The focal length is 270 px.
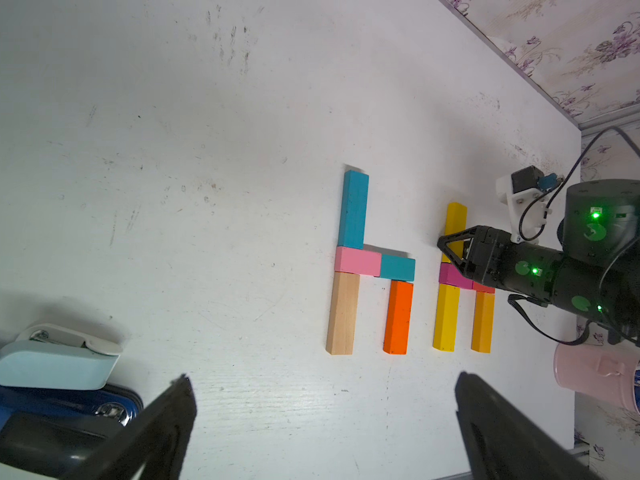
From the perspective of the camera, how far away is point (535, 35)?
1.673 feet

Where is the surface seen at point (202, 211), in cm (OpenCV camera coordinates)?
(-11.5, -2.7, 26.9)

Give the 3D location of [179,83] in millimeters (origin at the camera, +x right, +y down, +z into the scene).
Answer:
(-135, -142, 264)

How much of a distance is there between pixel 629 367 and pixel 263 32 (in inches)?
29.85

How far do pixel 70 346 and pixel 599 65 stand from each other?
945 millimetres

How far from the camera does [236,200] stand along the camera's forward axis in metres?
0.283

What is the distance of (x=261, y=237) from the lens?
11.51 inches

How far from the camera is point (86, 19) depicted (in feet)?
0.772

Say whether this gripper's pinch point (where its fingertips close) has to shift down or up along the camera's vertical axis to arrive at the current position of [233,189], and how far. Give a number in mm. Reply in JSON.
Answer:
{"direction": "up", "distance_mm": 99}

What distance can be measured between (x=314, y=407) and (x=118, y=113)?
33.9cm

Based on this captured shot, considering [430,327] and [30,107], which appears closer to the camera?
[30,107]

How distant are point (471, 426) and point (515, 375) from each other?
0.527 metres

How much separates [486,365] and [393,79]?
1.500ft

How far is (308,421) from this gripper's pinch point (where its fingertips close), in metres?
0.256

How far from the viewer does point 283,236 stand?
0.303 meters

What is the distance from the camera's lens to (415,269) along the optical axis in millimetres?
386

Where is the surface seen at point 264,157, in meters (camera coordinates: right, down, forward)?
(-0.061, -0.085, 0.297)

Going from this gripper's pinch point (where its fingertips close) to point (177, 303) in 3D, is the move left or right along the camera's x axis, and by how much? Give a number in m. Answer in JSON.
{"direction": "left", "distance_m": 0.136}

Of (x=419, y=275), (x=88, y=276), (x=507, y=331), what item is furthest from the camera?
(x=507, y=331)

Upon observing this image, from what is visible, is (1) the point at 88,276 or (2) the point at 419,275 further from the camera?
(2) the point at 419,275

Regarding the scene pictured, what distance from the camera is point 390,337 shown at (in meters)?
0.350

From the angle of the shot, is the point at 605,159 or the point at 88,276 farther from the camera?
the point at 605,159

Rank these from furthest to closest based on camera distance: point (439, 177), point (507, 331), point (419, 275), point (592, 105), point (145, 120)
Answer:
point (592, 105), point (507, 331), point (439, 177), point (419, 275), point (145, 120)

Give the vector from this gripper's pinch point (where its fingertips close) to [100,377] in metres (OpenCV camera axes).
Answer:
(-0.169, 0.048, 0.114)

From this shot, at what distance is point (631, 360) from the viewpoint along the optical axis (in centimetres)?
45.4

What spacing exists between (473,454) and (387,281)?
280 mm

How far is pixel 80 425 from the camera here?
18.7cm
